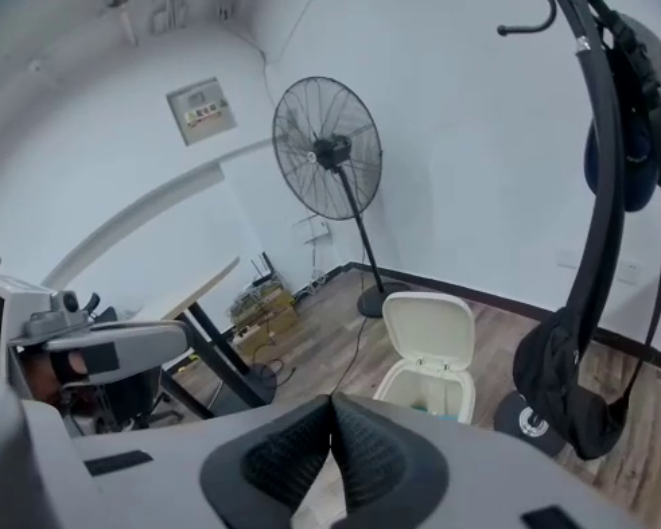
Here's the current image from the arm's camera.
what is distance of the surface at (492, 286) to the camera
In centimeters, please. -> 106.6 cm
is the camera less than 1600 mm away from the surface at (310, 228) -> No
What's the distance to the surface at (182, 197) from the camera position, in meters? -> 1.702 m
